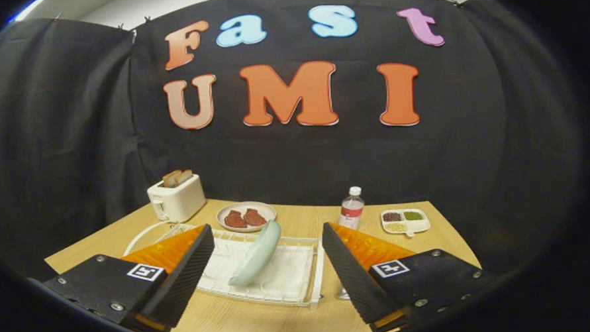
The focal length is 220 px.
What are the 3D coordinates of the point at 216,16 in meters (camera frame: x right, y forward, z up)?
(-0.287, 0.622, 0.686)

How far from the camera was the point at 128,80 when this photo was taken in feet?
2.539

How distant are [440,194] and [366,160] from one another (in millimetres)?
421

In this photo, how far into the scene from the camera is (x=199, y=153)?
834mm

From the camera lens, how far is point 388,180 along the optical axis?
791 millimetres

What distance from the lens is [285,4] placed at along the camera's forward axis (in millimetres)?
589

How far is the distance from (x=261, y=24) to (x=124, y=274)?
0.862m

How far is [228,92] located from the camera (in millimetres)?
733

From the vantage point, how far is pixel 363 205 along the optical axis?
1.906 ft

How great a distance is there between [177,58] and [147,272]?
956mm

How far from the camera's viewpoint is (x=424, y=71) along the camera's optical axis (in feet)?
2.065

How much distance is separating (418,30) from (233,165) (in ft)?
3.210

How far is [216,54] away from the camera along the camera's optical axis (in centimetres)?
68.4

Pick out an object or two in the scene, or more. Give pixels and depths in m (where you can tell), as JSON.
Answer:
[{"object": "small white divided tray", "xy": [405, 222], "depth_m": 0.641}, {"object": "clear plastic bottle", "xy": [351, 209]}, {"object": "wooden table", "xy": [255, 323]}, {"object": "round dish", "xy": [246, 216], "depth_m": 0.708}, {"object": "dish rack", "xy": [287, 295], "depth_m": 0.387}, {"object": "white toaster", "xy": [176, 197], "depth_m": 0.604}]

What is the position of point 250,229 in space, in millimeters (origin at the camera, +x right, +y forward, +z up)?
(-130, 631, -226)

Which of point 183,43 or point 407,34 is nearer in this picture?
point 407,34

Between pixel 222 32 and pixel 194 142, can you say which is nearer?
pixel 222 32
